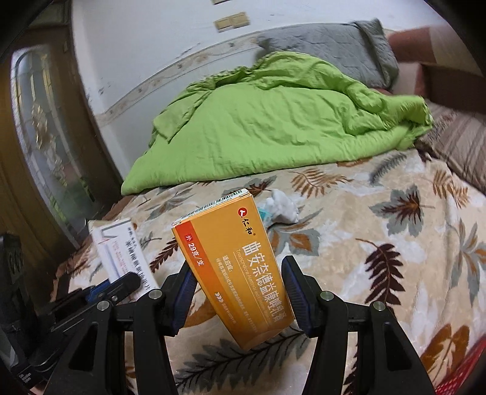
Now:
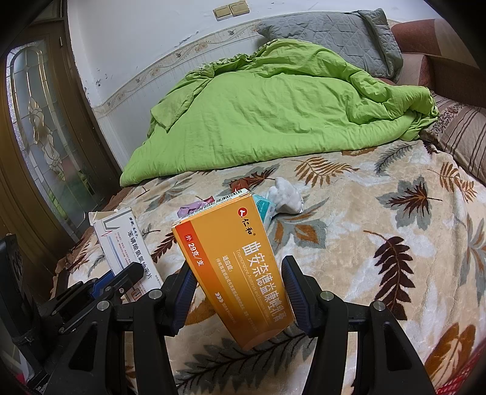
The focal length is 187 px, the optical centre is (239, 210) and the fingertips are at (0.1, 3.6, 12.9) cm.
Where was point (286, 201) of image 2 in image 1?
[282, 211]
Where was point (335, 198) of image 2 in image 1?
[328, 209]
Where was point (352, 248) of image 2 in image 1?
[344, 255]
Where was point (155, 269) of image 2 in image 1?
[154, 279]
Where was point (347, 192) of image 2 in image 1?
[341, 202]
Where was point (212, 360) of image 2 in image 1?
[210, 360]
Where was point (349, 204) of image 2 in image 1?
[342, 214]
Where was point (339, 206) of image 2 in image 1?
[332, 216]
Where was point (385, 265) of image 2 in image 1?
[376, 271]
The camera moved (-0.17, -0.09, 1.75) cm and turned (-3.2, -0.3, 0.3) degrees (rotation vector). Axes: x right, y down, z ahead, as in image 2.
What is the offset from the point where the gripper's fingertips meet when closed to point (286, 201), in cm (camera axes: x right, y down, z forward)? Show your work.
Match in image 1: (282, 211)
Lens distortion: small
With the camera's turn undone = (282, 211) rotated by (3.2, 0.3, -0.3) degrees = (283, 200)
Parallax in x = 283 − 286 = -3 px, too small to triangulate
Depth ≈ 28.4 cm
Right of the camera ≈ 7.3 cm
Down from the camera ≈ -1.4 cm
Offset = (right, down, depth) − fingertips = (7.3, -1.4, 28.4) − (0.1, 3.6, 12.9) = (7.2, -5.0, 15.5) cm
Between the fingers? no
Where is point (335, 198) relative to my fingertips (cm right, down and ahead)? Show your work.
Match in image 1: (328, 209)
Lens distortion: small
With the camera's turn undone = (328, 209) rotated by (3.2, 0.3, -0.3) degrees = (329, 198)
Parallax in x = 329 − 335 = -6 px, too small to triangulate
Depth ≈ 28.6 cm
Right of the camera ≈ 16.1 cm
Down from the camera ≈ -1.9 cm
Offset = (right, down, depth) − fingertips = (16.1, -1.9, 28.6) − (0.1, 3.6, 12.9) = (16.0, -5.5, 15.7) cm
Between the fingers? no
